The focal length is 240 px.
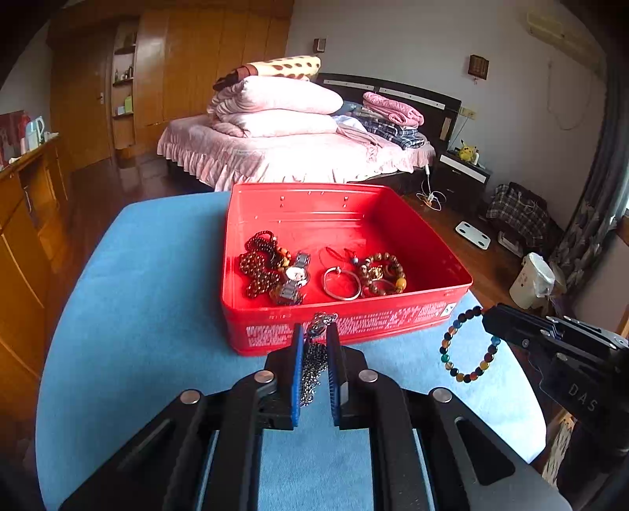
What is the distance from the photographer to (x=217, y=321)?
0.225 meters

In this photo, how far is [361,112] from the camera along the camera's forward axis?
1.606 meters

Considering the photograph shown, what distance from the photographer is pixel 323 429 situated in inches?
6.37

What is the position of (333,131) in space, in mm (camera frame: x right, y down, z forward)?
(116, -827, 1298)

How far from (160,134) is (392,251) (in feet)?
10.973

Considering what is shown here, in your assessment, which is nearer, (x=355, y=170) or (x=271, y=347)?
(x=271, y=347)

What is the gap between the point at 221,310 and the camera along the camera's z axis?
23.6cm

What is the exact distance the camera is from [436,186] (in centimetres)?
191.0

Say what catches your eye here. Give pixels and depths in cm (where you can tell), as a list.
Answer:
- watch (295, 275): 26.8 cm
- table (137, 314): 20.9 cm
- bunched metal chain (313, 365)
- red tin (354, 326): 20.2 cm

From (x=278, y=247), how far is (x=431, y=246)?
19.7 centimetres

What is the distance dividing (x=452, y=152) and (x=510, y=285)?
4.422 ft

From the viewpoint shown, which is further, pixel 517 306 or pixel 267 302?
pixel 517 306

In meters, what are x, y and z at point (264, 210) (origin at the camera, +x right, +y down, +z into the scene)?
(-0.076, -0.086, 0.355)

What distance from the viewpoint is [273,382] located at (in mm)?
77

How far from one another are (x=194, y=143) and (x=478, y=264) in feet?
6.433

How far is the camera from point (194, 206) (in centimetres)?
37.9

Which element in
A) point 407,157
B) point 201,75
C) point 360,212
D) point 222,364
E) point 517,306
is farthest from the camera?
point 201,75

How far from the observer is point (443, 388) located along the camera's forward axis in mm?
66
